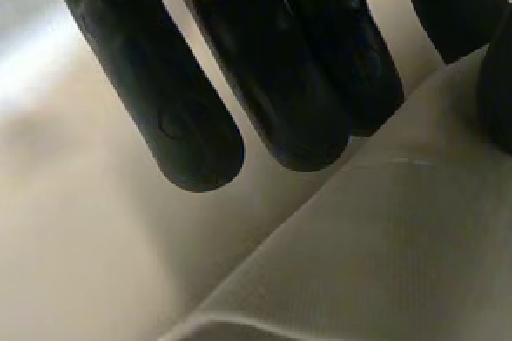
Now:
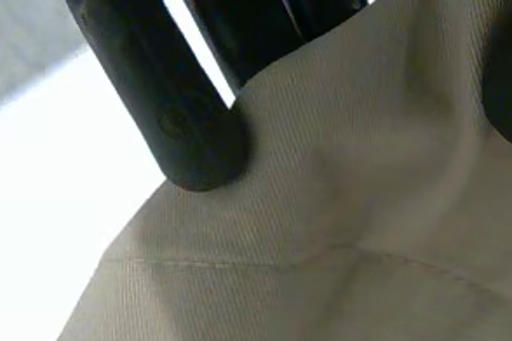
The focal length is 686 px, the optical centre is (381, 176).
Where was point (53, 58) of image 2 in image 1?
out of view
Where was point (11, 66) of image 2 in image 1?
out of view
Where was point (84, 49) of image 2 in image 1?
out of view
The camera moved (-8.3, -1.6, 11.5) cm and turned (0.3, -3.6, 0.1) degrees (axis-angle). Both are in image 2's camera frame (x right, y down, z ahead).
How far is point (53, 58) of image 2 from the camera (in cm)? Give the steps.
In image 1: out of view, so can't triangulate
Depth by eye ≈ 58.4 cm
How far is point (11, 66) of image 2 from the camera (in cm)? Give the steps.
In image 1: out of view, so can't triangulate
Depth by eye ≈ 57.3 cm
